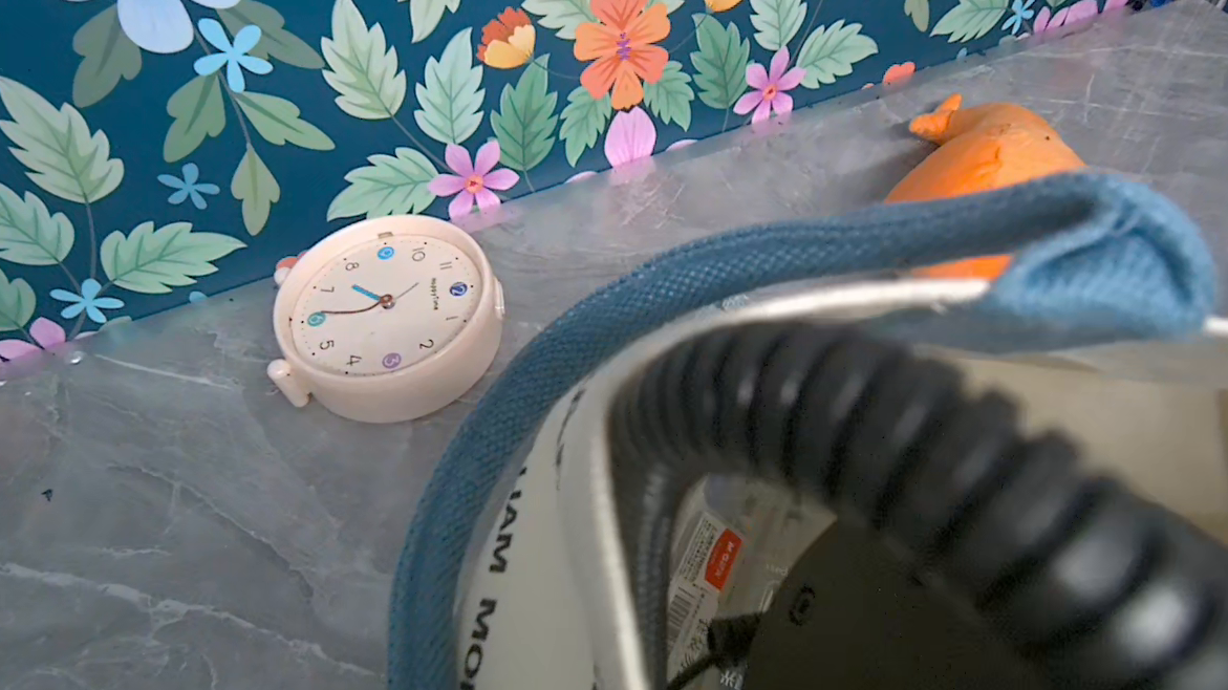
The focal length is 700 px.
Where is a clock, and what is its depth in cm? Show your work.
Position in the image: (387, 310)
Endpoints: (274, 308), (502, 328)
Size in the image = sqrt((502 - 274)**2 + (328 - 308)**2) = 229 px
Real size ~ 13.0 cm
Distance = focal length * real size / size in the image = 700 * 13.0 / 229 = 39.7 cm
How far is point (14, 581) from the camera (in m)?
0.359
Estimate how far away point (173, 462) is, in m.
0.395
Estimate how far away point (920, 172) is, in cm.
39.9
